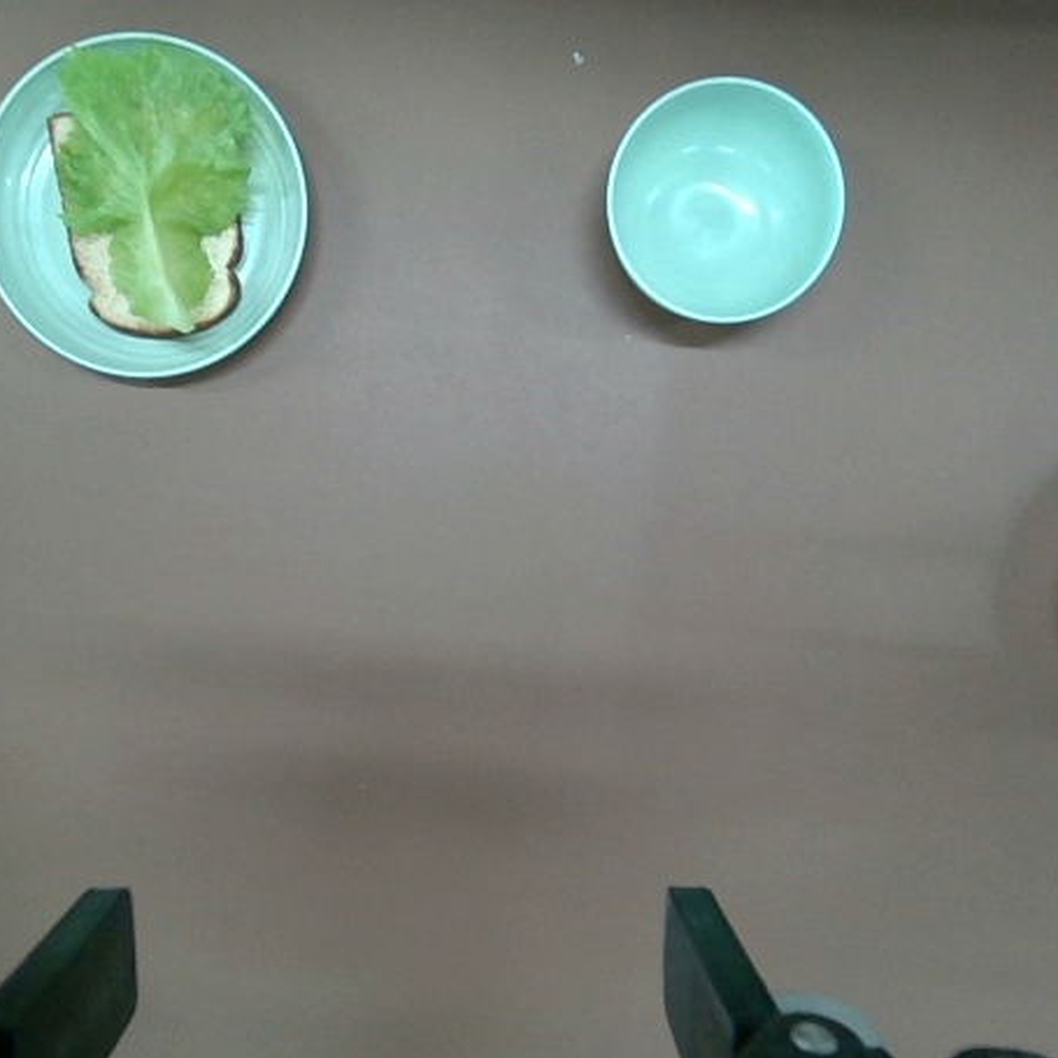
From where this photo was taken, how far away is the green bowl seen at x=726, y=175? I'd say 21.1 in.
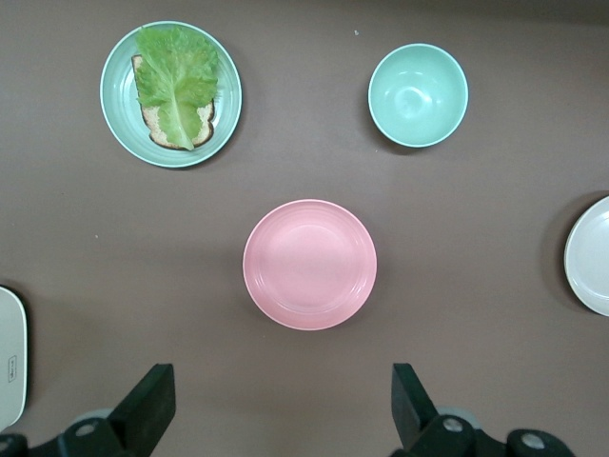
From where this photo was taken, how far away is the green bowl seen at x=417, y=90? I'd say 20.7 in.
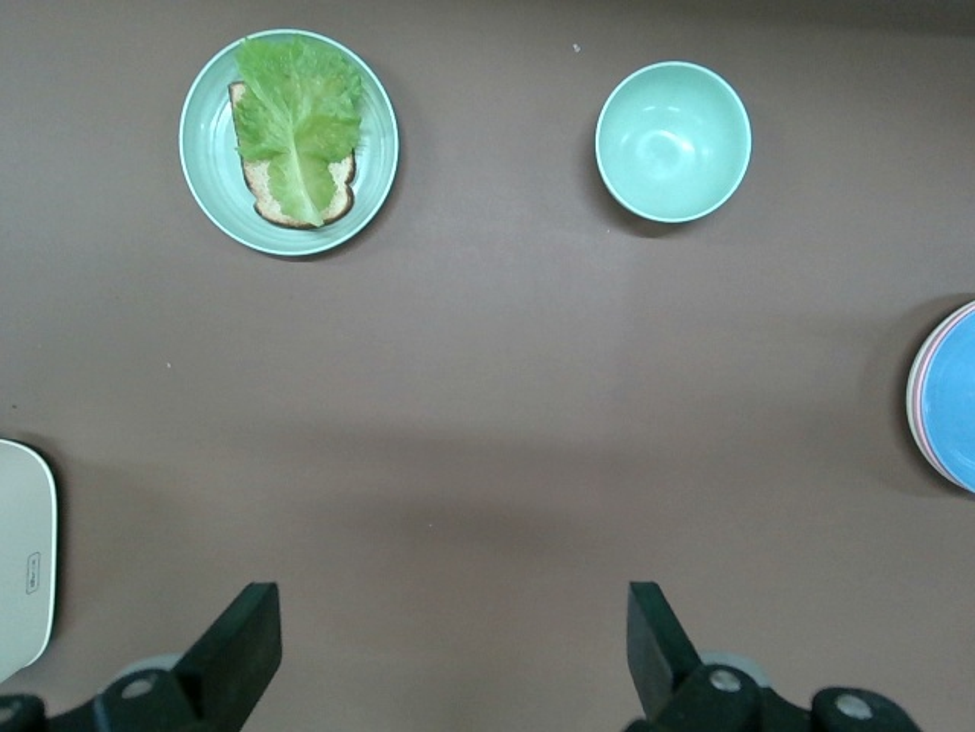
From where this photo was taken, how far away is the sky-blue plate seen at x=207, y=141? I'd say 21.5 in.
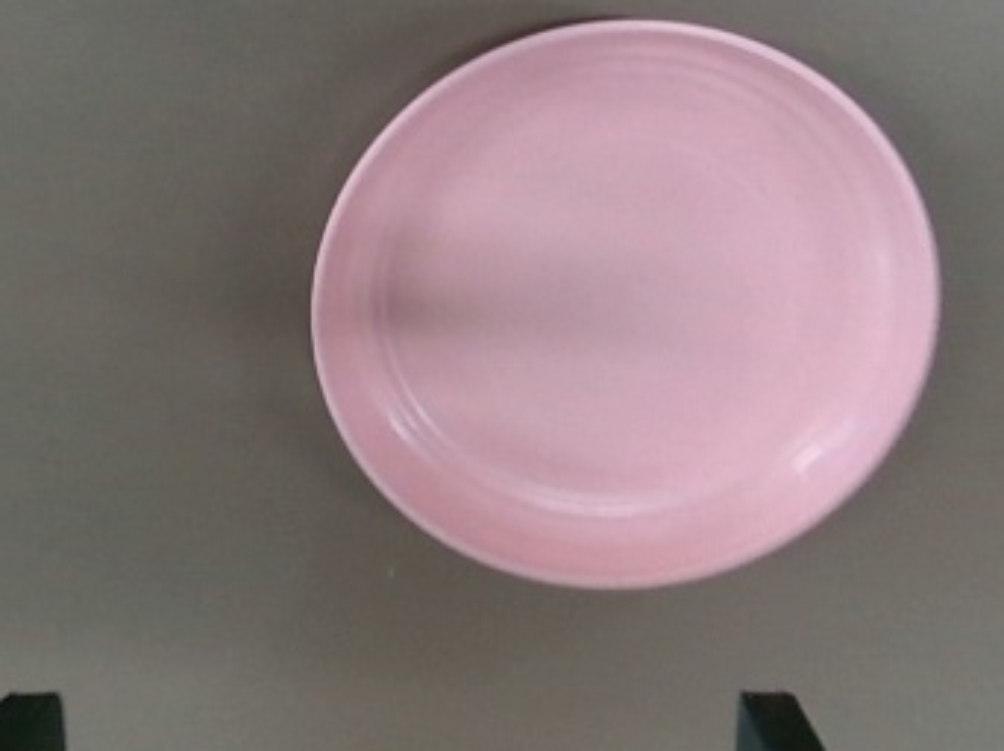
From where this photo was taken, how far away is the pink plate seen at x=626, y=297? I'd say 15.0 in.
